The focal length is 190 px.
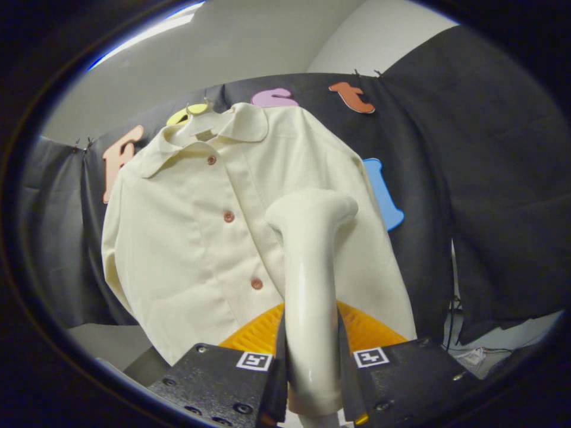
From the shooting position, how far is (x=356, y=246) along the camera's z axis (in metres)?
0.233

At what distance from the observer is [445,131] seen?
58.4 centimetres

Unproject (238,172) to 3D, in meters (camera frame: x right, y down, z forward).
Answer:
(-0.066, -0.067, 0.262)

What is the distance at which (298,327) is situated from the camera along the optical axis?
9.7 cm

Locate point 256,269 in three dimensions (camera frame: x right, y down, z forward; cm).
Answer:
(-3.5, 7.4, 21.9)

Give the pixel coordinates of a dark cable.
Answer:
[452, 301]

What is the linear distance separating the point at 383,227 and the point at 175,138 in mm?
372

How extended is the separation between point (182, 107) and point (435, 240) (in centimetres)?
128.3

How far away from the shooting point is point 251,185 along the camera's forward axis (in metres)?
0.257

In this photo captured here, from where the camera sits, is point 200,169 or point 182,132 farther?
point 182,132

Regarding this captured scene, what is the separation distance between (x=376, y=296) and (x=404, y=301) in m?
0.044

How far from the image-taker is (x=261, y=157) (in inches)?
10.78

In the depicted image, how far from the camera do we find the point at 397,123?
72.5 cm

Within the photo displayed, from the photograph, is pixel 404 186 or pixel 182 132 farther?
pixel 404 186

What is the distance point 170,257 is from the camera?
21.7 cm

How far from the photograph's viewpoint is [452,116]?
51.8 centimetres

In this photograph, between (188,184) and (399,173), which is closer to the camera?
(188,184)

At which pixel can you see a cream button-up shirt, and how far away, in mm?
[195,238], 227 mm

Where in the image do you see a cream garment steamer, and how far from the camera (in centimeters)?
(308, 285), 11.7 centimeters

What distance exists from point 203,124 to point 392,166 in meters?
0.709
